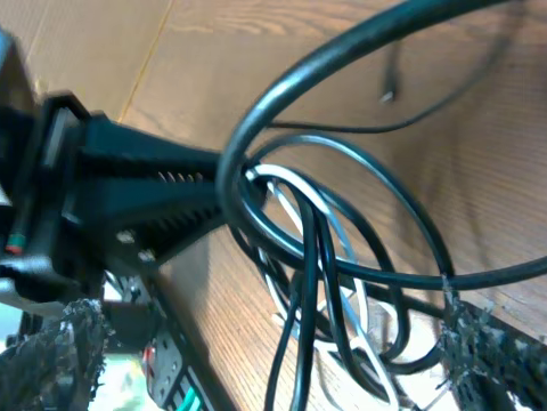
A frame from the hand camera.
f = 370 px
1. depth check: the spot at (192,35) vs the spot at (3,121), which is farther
The spot at (192,35).
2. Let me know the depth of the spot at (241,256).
41.9 cm.
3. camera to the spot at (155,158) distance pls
15.8 cm.
